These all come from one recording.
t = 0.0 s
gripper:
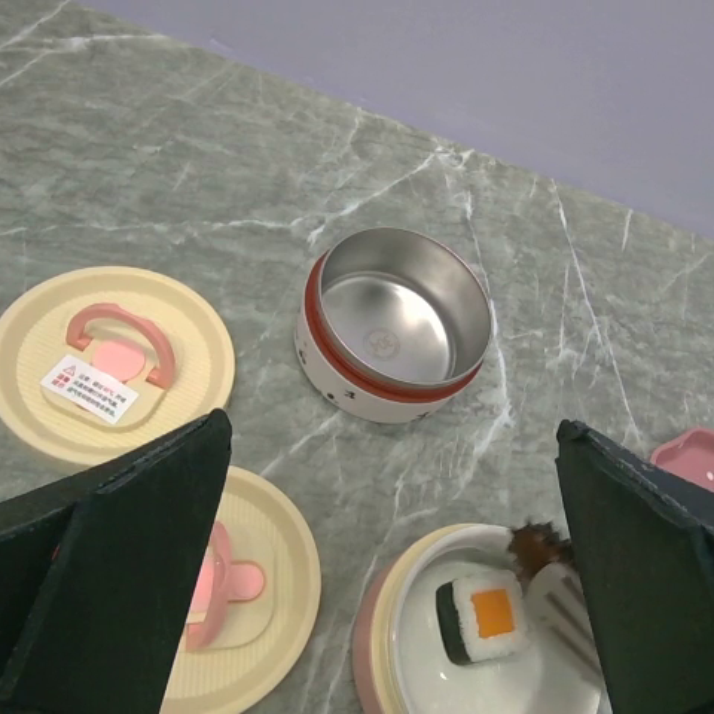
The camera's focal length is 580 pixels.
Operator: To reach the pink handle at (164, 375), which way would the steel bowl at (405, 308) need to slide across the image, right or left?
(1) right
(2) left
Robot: (2)
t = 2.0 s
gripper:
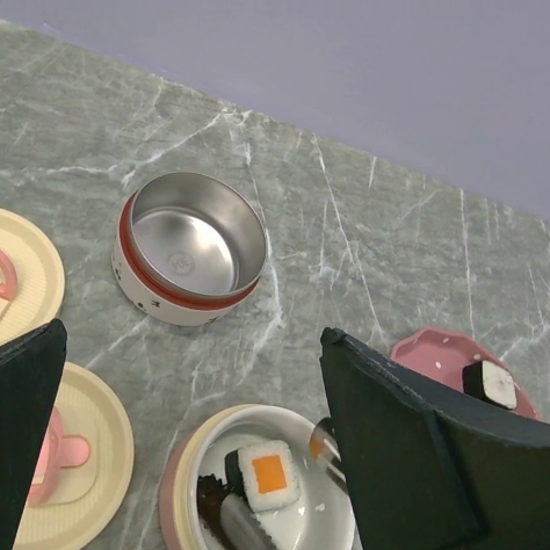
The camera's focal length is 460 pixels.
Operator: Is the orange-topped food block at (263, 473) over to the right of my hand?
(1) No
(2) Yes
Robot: (2)
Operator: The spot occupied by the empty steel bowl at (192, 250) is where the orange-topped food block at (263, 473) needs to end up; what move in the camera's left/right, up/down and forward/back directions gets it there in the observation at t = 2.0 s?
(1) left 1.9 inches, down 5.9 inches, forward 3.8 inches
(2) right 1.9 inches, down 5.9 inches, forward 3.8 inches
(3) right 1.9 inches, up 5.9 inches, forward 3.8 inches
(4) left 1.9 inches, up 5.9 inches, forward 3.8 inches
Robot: (4)
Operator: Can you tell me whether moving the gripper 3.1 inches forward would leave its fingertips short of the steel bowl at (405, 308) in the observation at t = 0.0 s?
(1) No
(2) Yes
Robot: (2)
